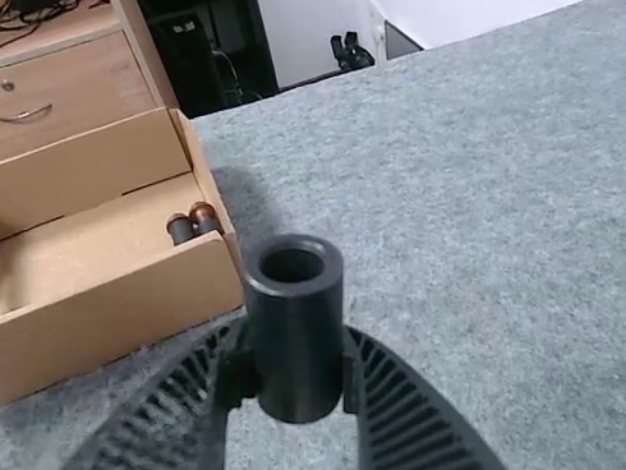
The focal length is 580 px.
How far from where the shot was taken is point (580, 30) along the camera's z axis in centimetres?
52.5

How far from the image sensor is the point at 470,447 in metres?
0.089

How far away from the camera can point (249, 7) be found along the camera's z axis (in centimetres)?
144.9

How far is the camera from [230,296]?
0.378 metres

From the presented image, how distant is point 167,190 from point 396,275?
0.233m

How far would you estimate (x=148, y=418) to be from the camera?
3.80 inches

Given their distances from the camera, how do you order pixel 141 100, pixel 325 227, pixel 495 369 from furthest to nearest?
pixel 141 100 > pixel 325 227 > pixel 495 369

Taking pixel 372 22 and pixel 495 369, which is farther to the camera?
pixel 372 22

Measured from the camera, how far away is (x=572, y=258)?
35.0 cm

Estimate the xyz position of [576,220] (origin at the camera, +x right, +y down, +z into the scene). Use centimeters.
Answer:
(17.0, -0.9, 37.1)

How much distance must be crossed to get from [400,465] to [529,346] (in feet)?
0.827

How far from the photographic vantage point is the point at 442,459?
88 mm

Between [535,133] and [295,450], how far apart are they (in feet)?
0.965

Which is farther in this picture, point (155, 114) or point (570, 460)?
point (155, 114)

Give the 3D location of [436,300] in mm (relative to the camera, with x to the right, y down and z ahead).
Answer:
(76, 40, 352)

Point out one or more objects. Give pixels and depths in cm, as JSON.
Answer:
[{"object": "black sleeve", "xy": [291, 307], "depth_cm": 10.9}]

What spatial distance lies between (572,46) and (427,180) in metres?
0.205

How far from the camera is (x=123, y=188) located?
50.9cm
